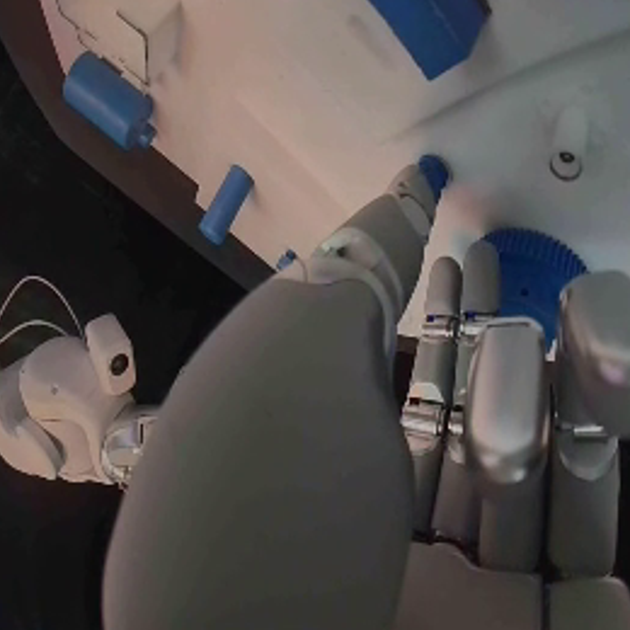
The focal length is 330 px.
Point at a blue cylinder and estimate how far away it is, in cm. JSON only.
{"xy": [233, 190], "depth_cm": 16.7}
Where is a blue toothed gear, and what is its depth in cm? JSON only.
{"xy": [536, 267], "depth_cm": 12.2}
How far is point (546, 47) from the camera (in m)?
0.068
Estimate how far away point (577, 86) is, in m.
0.072
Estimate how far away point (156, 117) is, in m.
0.183
